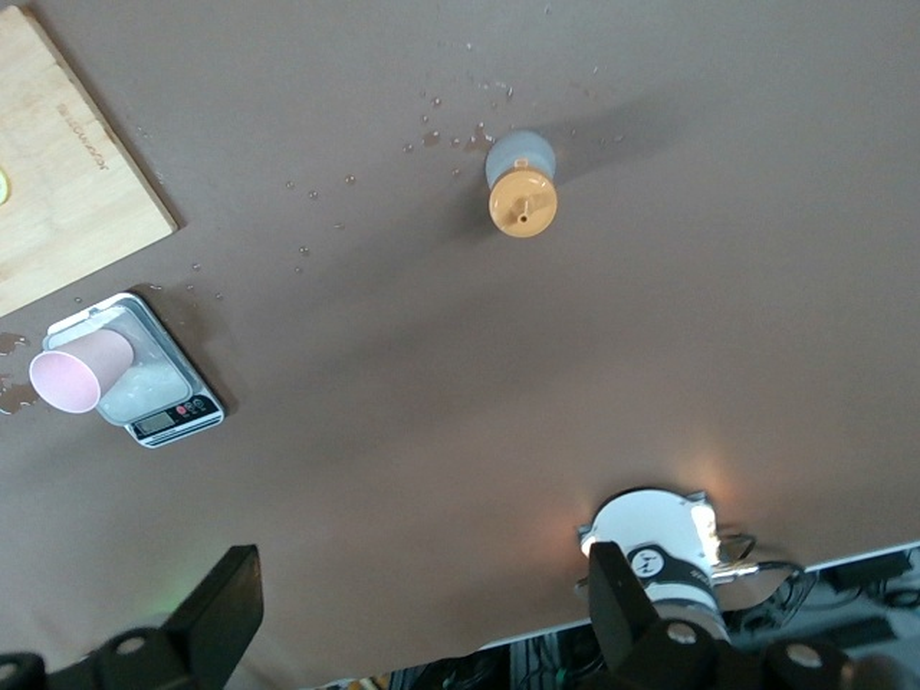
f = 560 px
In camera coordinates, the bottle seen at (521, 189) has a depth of 43 cm.
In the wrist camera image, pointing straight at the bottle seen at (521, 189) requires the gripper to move up.
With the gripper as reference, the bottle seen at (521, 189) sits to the right.
